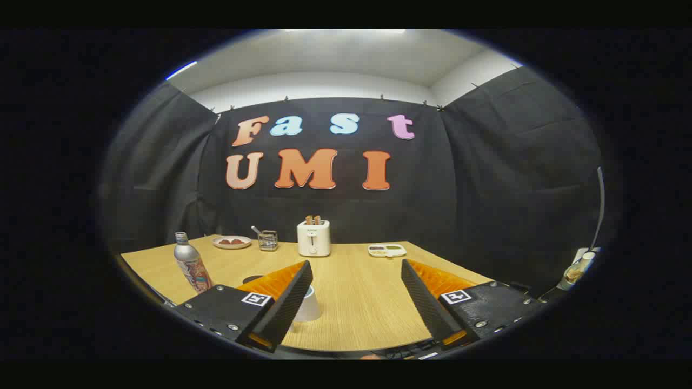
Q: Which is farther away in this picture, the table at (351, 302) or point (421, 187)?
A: point (421, 187)
